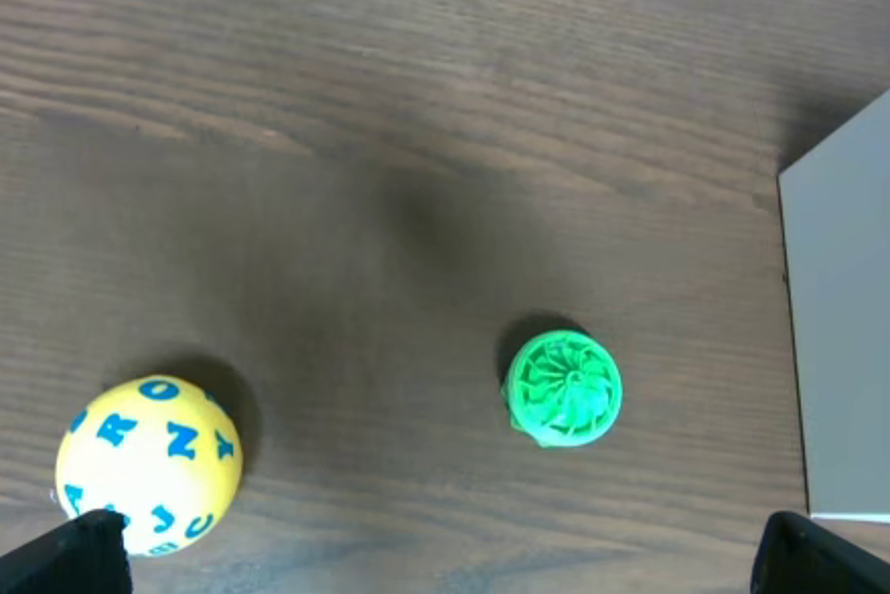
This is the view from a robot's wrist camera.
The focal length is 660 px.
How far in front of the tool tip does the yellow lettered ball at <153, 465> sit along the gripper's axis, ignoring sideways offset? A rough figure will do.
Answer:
11 cm in the pointing direction.
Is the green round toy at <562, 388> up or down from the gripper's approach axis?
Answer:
To aim directly at the green round toy at <562, 388>, the end effector must shift, in its own frame, down.
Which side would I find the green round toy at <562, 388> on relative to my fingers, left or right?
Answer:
Should be right.
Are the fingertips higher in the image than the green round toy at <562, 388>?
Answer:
No.
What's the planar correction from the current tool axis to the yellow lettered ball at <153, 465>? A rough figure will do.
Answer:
To line the gripper up with the yellow lettered ball at <153, 465> in its own frame, it should move 10 cm to the left and 7 cm down.
